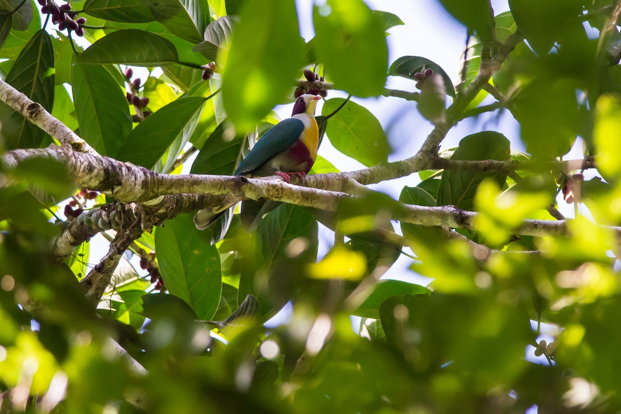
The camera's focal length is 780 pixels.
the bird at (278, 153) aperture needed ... 0.10 m
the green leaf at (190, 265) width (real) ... 0.08 m
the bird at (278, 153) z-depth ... 1.33 m
